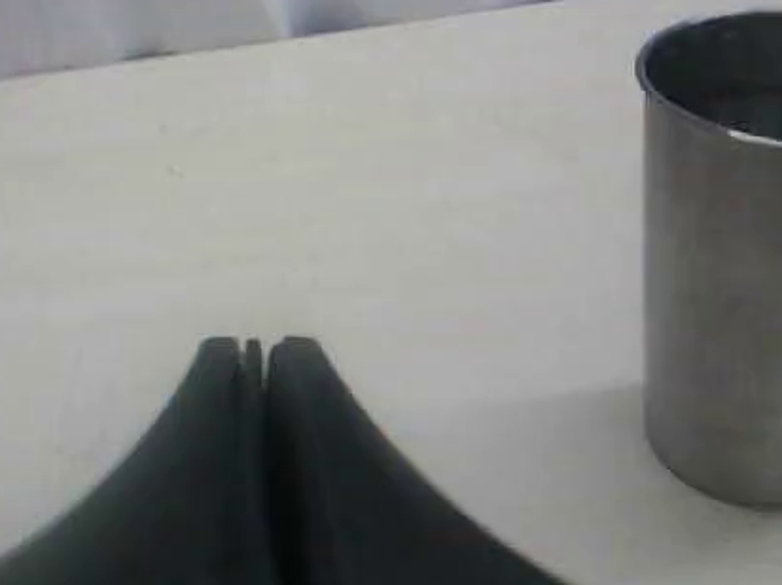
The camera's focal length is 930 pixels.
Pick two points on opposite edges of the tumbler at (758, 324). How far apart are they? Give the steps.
Real size ≈ 16.2 cm
Opposite edges: (758, 12), (758, 506)
Size in pixels = 506 - 12 = 494 px
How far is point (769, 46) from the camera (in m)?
0.305
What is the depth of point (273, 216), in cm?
49.2
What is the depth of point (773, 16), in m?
0.302
